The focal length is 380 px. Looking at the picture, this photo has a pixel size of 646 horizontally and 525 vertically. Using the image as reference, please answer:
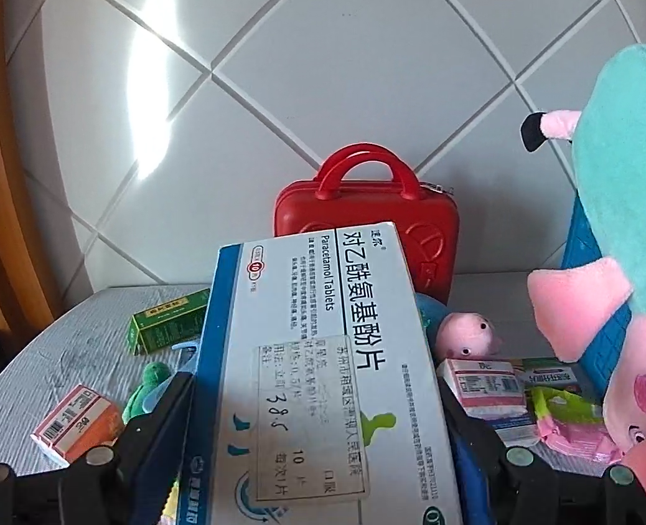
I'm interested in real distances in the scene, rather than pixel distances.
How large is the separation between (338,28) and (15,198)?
0.692 metres

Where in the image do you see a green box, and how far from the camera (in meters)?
(168, 324), 0.591 meters

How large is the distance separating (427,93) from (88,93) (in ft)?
2.124

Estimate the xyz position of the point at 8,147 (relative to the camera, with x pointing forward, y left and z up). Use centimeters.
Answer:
(52.9, 60.6, 23.5)

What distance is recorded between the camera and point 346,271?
119 mm

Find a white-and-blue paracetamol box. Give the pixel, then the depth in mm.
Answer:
(314, 395), 96 mm

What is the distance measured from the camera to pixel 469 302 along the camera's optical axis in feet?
2.353

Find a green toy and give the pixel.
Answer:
(149, 389)

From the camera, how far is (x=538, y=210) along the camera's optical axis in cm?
77.6

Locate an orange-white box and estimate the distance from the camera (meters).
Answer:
(78, 423), 0.384 meters

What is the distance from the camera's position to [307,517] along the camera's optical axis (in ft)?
0.243

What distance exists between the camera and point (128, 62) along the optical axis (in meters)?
0.567

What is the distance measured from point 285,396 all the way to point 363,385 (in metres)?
0.021

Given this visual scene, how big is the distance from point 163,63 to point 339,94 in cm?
32.7

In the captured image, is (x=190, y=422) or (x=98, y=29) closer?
(x=190, y=422)

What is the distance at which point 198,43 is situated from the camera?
57.1 centimetres

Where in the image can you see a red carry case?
(370,215)

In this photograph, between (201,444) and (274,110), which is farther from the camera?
(274,110)

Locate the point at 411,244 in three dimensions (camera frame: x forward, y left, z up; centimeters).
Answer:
(56.5, -13.4, 2.8)

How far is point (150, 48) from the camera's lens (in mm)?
562

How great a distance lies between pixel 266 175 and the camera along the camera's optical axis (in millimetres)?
702

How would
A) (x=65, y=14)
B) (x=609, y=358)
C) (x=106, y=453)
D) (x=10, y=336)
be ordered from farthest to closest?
(x=10, y=336) > (x=65, y=14) > (x=609, y=358) > (x=106, y=453)
